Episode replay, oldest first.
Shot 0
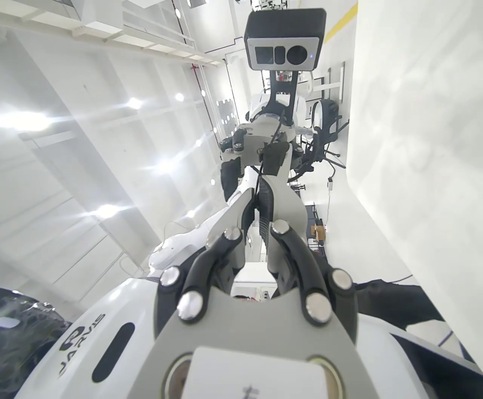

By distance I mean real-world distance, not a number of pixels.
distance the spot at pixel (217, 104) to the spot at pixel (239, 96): 3 feet
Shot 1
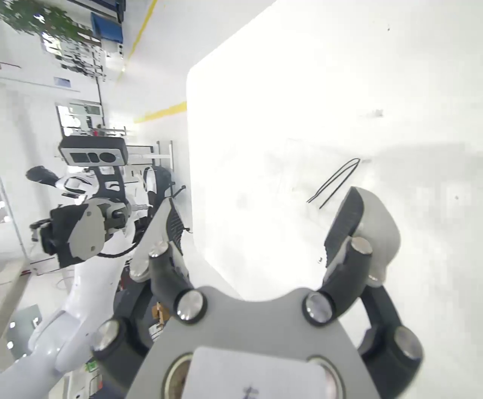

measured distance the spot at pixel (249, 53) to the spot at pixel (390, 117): 1 foot
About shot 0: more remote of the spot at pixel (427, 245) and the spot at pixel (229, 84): The spot at pixel (229, 84)
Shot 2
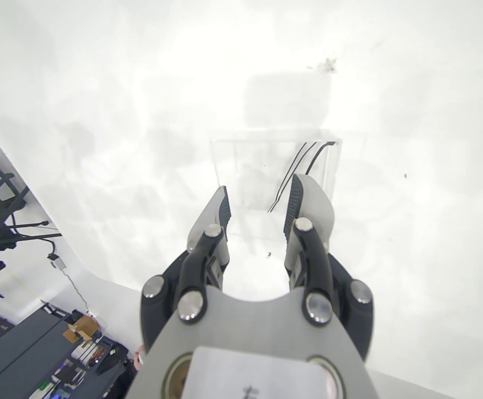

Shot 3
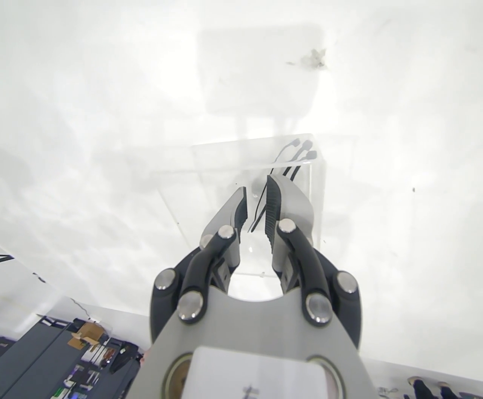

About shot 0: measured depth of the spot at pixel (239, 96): 21 feet
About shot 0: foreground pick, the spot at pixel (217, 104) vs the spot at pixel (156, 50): The spot at pixel (156, 50)
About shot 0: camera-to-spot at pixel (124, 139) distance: 13 feet
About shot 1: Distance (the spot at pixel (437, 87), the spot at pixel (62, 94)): 25 feet
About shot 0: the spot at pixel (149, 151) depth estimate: 14 feet
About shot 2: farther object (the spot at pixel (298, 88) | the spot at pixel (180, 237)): The spot at pixel (180, 237)
